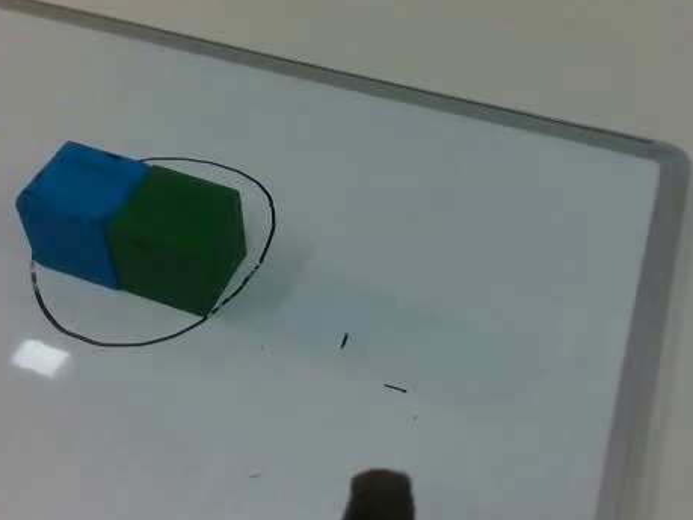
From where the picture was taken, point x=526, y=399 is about 435 mm away.
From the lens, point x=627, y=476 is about 409 mm away.
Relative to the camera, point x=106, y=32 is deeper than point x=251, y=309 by 166 mm.
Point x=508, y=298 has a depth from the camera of 479 mm.
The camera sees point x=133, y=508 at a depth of 393 mm.
